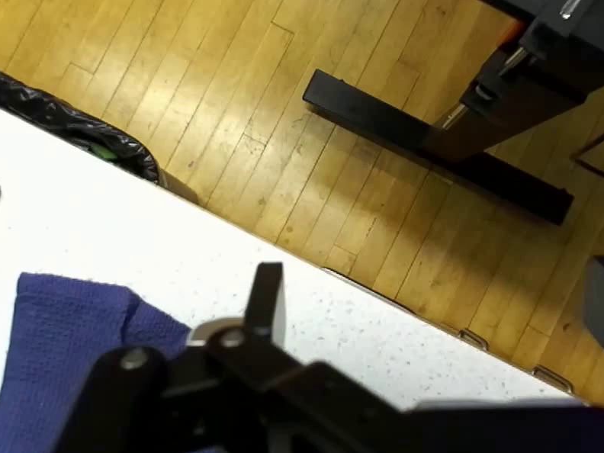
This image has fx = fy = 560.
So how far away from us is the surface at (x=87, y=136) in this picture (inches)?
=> 30.6in
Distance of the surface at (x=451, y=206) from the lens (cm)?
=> 124.5cm
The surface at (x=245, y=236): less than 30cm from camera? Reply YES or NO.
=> NO
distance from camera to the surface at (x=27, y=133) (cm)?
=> 38.3cm
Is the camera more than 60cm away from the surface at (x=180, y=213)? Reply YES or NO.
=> NO
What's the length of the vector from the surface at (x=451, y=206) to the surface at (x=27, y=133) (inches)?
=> 39.7in
